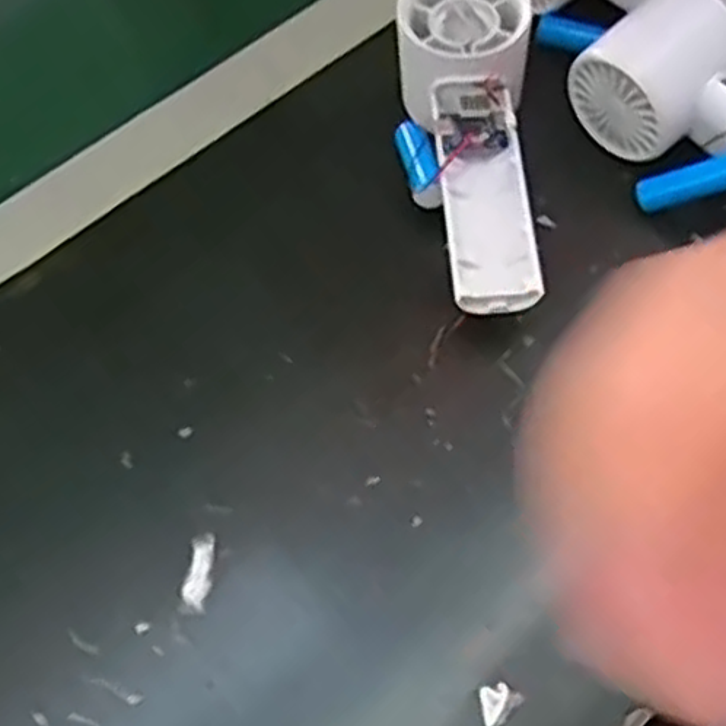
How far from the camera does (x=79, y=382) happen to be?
398 mm

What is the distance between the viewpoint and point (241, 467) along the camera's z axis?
378 millimetres

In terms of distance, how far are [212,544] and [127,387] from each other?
77 mm

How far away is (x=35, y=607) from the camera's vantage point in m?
0.358

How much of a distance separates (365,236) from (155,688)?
199 mm

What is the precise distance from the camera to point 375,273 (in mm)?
413

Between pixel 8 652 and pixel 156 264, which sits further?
pixel 156 264

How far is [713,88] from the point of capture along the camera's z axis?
0.399 metres

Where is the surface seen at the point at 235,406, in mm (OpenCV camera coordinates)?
(-51, 17, 390)

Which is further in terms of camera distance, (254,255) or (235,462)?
(254,255)

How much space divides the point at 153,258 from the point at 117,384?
0.059m

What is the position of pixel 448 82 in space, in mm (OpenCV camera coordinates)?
(36, -120, 409)

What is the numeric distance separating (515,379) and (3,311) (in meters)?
0.218

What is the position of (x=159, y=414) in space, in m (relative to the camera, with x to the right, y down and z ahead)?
(-0.081, 0.020, 0.391)

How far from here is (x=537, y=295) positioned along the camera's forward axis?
1.212 ft

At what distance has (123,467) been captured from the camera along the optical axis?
381 mm

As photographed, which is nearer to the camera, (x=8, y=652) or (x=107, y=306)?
(x=8, y=652)

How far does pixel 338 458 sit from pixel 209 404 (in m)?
0.059

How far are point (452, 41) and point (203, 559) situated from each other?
0.235 metres

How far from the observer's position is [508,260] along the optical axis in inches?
14.93

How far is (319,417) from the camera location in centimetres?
38.5
